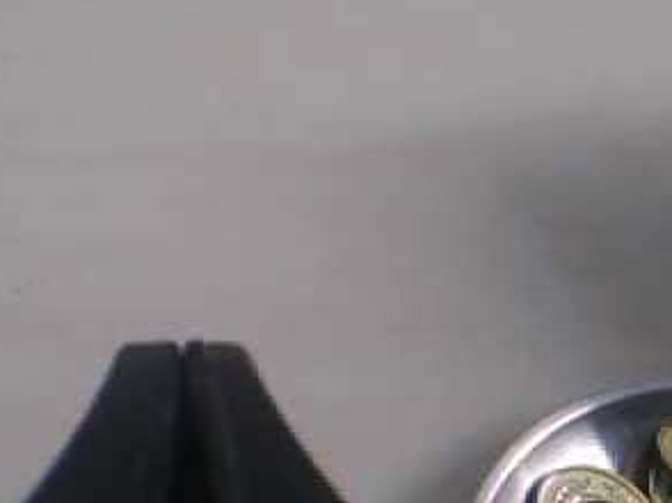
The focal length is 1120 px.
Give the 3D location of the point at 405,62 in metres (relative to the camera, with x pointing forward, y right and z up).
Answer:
(0.517, 0.032, 0.086)

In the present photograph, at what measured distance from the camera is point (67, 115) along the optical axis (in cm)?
45.0

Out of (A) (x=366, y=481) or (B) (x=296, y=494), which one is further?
(A) (x=366, y=481)

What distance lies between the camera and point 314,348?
37.5 cm

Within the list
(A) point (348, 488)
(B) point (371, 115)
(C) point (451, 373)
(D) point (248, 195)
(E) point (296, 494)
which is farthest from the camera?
(B) point (371, 115)

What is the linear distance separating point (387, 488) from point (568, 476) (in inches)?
1.95

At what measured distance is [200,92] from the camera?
0.476 m

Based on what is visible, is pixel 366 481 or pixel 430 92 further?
pixel 430 92

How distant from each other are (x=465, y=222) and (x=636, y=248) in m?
0.062

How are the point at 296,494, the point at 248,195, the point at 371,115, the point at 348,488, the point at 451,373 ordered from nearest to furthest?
the point at 296,494
the point at 348,488
the point at 451,373
the point at 248,195
the point at 371,115

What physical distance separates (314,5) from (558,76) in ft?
0.391

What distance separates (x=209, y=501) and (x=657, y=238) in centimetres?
37.8

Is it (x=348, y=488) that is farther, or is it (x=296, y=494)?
(x=348, y=488)

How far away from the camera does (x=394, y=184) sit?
447mm

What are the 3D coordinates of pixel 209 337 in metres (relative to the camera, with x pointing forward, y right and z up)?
(0.371, -0.041, -0.028)

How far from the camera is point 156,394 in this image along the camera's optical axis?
0.103m

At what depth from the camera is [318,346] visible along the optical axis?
1.231ft

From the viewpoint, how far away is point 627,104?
51.6cm

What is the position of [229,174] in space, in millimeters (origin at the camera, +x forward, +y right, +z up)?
(436, -41, 29)

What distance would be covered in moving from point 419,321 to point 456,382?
0.089ft

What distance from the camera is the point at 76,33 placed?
0.498 meters

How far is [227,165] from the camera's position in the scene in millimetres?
440

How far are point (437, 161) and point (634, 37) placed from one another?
0.157 metres
